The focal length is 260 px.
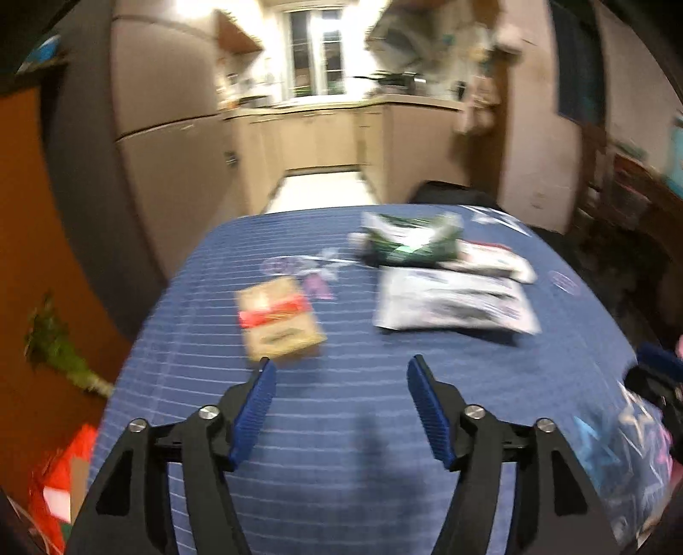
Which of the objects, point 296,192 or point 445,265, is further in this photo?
point 296,192

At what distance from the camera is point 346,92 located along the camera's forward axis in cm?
246.6

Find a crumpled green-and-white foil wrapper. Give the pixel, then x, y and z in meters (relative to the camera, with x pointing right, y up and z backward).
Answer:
[412,246], at (0.077, 0.047, -0.275)

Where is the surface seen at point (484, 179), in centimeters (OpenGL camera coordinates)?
(79.3, 61.2, -120.0)

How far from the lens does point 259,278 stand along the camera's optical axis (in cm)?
28.8

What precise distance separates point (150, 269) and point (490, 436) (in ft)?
2.433

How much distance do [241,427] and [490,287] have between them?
222mm

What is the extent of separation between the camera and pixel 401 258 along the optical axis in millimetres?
275

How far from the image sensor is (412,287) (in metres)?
0.235

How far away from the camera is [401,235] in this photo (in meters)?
0.281

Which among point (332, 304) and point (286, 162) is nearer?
point (332, 304)

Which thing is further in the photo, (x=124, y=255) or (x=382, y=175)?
(x=382, y=175)

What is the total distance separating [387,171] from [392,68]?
1.924 m

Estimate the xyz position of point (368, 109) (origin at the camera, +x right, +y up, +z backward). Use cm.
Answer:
(19.2, 126.4, -151.8)

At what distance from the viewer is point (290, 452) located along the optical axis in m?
0.142

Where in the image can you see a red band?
[273, 311]

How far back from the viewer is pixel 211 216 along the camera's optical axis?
0.805 m

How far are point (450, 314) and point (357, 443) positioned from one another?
128 mm

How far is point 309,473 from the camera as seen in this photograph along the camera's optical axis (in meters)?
0.130
